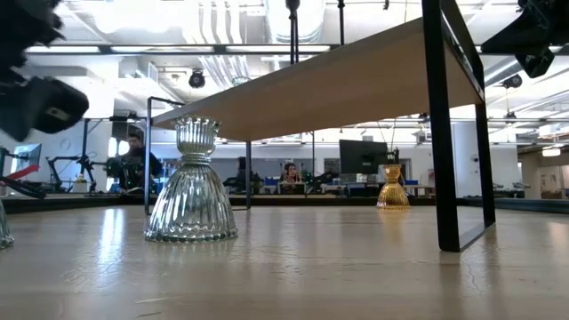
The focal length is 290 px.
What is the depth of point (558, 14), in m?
0.384
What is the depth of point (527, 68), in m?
0.490
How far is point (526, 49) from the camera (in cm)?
42.7
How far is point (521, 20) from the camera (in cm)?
41.9
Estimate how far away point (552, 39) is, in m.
0.425
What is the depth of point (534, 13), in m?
0.405
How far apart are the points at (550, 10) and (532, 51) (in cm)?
5.7
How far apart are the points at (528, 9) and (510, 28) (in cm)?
3.0
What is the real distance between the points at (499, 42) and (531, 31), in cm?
3.7
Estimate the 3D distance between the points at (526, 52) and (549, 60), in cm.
5.7
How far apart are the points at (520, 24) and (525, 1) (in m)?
0.075
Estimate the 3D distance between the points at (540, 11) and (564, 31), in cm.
5.1
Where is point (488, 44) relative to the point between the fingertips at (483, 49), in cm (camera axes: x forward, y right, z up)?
-0.8, 0.2, 0.4
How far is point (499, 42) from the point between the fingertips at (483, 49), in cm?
2.1
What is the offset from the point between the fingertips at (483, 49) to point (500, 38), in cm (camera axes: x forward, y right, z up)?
-1.7, 1.4, 0.9
